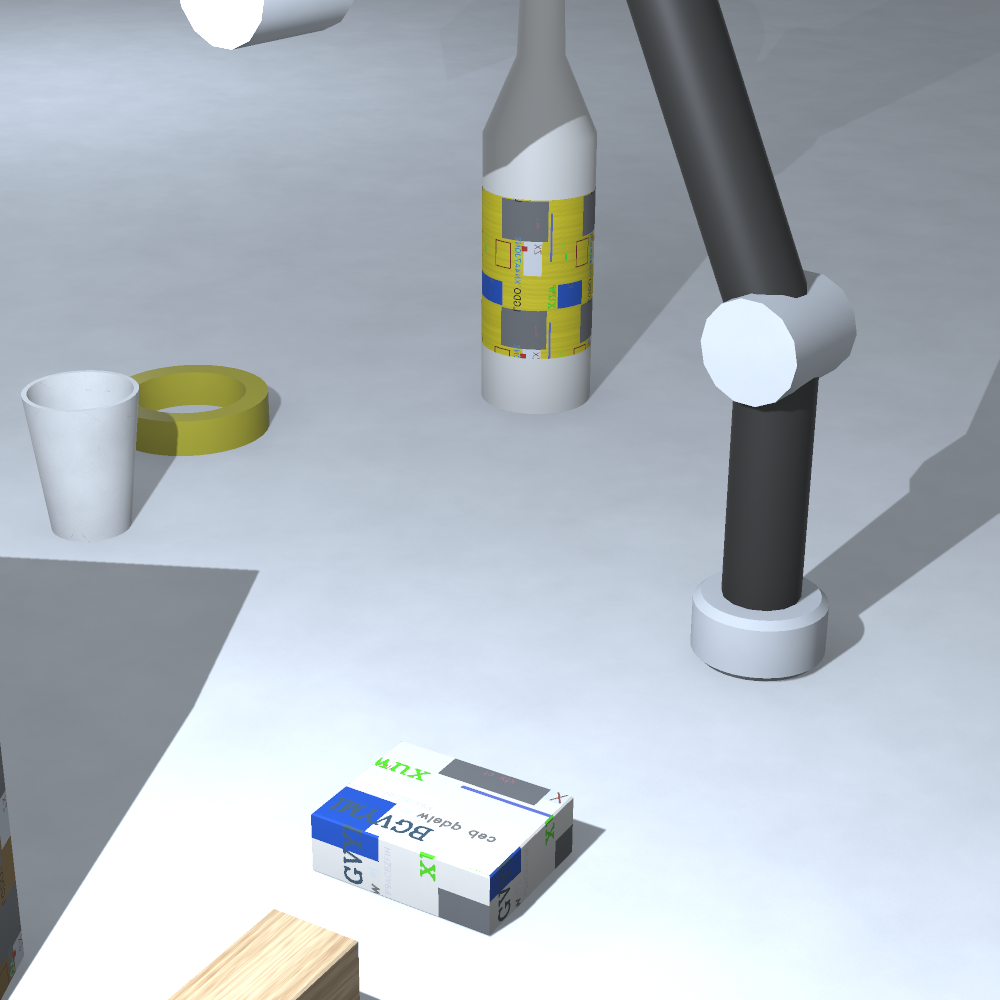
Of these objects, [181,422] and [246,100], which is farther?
[246,100]

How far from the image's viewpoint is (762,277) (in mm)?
935

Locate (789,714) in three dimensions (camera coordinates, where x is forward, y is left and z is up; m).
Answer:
(0.972, -0.144, -0.107)

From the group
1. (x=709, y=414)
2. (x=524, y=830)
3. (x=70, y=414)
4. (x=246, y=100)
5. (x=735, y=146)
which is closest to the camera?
(x=524, y=830)

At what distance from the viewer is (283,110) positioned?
2158 mm

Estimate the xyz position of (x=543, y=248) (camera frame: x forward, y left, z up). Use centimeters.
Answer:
(128.9, -2.9, 16.6)

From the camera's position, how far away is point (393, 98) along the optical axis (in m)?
2.216

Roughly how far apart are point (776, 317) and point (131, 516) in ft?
1.436

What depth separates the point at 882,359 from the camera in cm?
144.3

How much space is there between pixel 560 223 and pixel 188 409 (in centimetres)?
28.6

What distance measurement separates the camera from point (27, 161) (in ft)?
6.388

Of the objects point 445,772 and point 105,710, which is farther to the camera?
point 105,710

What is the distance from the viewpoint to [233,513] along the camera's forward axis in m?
1.185

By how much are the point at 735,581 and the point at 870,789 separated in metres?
0.139

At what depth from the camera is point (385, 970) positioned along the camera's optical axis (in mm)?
785

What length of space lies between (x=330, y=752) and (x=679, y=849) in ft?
0.587

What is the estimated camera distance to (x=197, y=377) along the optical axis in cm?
134.0
